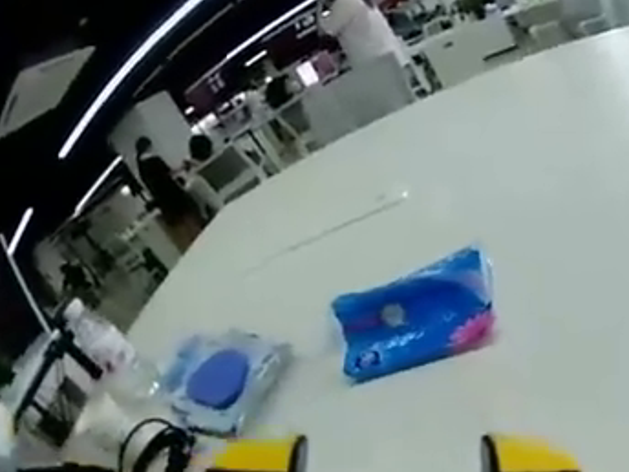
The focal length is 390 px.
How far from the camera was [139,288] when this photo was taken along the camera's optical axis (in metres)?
4.877

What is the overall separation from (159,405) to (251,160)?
108.48 inches

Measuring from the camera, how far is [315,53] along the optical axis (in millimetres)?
3211

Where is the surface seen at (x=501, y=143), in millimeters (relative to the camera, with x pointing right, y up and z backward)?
(259, 137, -485)

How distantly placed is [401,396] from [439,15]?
5.739m

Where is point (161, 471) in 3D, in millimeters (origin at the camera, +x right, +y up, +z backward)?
(-183, -248, -342)

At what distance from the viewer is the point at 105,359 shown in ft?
1.525

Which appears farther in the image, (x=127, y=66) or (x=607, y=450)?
(x=127, y=66)

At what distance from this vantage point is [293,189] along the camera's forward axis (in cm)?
93.3

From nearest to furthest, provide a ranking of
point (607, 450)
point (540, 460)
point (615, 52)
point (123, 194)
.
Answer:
1. point (540, 460)
2. point (607, 450)
3. point (615, 52)
4. point (123, 194)

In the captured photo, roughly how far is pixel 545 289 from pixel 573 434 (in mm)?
121

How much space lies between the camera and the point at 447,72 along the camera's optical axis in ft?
8.997

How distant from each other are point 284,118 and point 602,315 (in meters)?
2.753

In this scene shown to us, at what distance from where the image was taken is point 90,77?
3.673m

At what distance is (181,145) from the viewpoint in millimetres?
5812

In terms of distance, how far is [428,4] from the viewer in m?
4.841

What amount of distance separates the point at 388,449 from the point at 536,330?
130 millimetres

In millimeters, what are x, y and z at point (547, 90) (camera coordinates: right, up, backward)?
(401, 275, -560)

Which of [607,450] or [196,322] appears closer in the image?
[607,450]

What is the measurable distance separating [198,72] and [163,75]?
0.599 metres

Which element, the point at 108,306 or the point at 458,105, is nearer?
the point at 458,105

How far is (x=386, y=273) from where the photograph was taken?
394 mm

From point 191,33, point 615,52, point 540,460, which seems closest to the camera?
point 540,460
